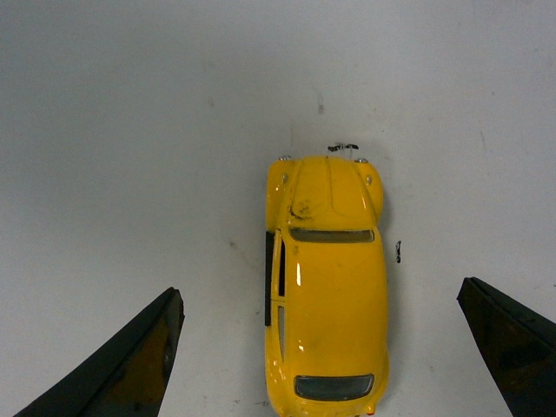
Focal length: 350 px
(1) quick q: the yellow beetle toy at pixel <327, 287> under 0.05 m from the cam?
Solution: nope
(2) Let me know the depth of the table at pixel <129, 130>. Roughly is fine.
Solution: 0.15 m
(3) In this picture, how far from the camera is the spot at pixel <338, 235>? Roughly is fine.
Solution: 0.12 m
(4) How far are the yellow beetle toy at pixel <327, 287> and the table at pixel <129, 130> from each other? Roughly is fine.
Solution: 0.11 m
